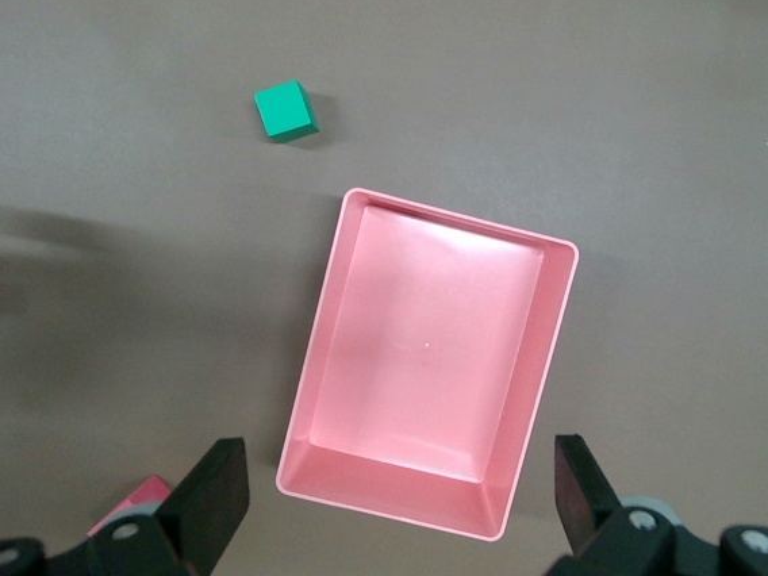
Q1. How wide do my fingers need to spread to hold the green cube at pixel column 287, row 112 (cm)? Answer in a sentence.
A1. The breadth of the green cube at pixel column 287, row 112 is about 5.5 cm.

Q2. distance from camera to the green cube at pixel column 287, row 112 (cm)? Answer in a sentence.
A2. Looking through the camera, the green cube at pixel column 287, row 112 is about 55.9 cm away.

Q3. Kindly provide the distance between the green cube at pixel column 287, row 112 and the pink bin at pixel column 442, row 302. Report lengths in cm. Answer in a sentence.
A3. The actual distance between the green cube at pixel column 287, row 112 and the pink bin at pixel column 442, row 302 is close to 27.5 cm.

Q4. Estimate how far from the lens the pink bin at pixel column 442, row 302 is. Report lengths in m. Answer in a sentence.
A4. The pink bin at pixel column 442, row 302 sits 0.623 m from the camera.

